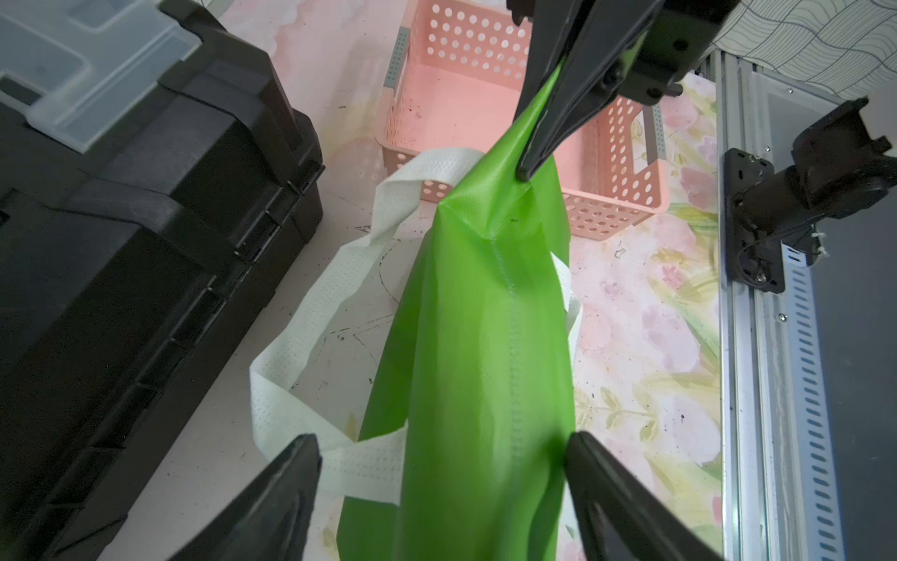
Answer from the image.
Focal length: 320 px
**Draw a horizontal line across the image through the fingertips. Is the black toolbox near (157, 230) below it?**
no

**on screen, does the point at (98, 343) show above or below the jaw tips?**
above

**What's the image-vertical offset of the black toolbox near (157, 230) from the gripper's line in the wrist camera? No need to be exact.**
0.04 meters up

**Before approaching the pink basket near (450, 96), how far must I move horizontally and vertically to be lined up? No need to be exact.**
0.01 meters to the right, then 0.10 meters up

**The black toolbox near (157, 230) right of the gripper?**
no

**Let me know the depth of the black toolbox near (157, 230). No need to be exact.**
0.15 meters

